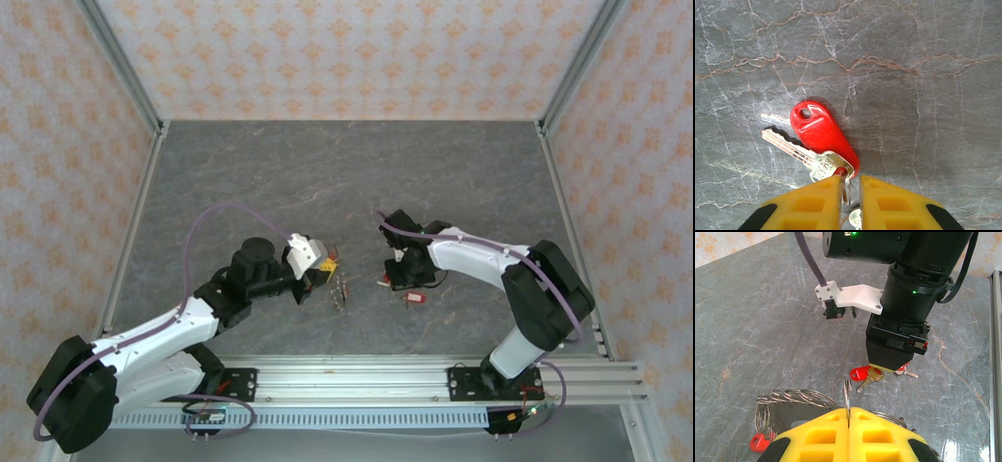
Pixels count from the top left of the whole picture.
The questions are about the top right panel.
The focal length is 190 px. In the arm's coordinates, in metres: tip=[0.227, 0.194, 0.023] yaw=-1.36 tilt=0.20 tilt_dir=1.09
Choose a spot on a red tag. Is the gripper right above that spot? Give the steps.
Red tag: pixel (822, 132)
Spot straight below the gripper: (853, 175)
Offset right in the image: about -0.016 m
Offset up in the image: about 0.024 m
Image right, in the arm's axes = (cos(yaw), sin(yaw)) = (cos(-1.36), sin(-1.36)) = (0.209, -0.978)
Image up, in the arm's axes = (-sin(yaw), cos(yaw)) = (0.978, 0.209)
Move = offset right * image right + offset up * image up = -0.016 * (0.209, -0.978) + 0.024 * (0.978, 0.209) = (0.020, 0.021) m
Target = tip + move = (0.227, 0.194) + (0.020, 0.021) = (0.247, 0.215) m
Distance to move = sqrt(0.020^2 + 0.021^2) = 0.029 m
Lined up (within 0.02 m)? 0.029 >= 0.02, so no
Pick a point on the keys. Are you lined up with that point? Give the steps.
Keys: pixel (788, 146)
Spot straight below the gripper: (853, 175)
Offset right in the image: about -0.036 m
Offset up in the image: about 0.015 m
Image right, in the arm's axes = (cos(yaw), sin(yaw)) = (cos(-1.36), sin(-1.36)) = (0.209, -0.978)
Image up, in the arm's axes = (-sin(yaw), cos(yaw)) = (0.978, 0.209)
Move = offset right * image right + offset up * image up = -0.036 * (0.209, -0.978) + 0.015 * (0.978, 0.209) = (0.007, 0.038) m
Target = tip + move = (0.227, 0.194) + (0.007, 0.038) = (0.234, 0.232) m
Distance to move = sqrt(0.007^2 + 0.038^2) = 0.039 m
Lined up (within 0.02 m)? 0.039 >= 0.02, so no
